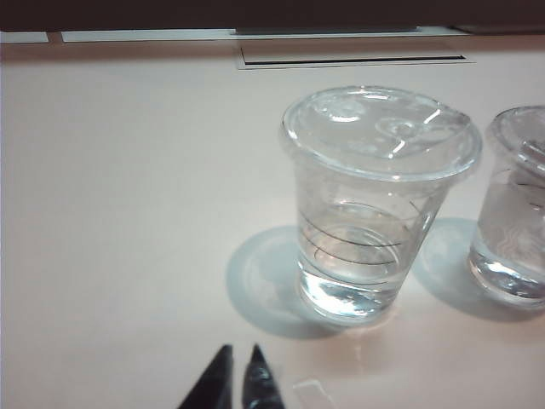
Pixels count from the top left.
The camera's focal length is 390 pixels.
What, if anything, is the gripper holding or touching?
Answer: The gripper does not appear to be holding or touching anything.
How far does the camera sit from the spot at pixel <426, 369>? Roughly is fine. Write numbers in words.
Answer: twenty-three centimetres
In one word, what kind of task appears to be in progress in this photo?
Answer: Manipulation
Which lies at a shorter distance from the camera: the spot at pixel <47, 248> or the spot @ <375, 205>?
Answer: the spot @ <375, 205>
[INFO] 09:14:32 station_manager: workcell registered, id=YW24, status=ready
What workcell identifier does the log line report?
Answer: Workcell ID YW24
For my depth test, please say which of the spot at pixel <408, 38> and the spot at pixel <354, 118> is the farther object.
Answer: the spot at pixel <408, 38>
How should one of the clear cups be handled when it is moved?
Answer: Gently, keeping it upright.
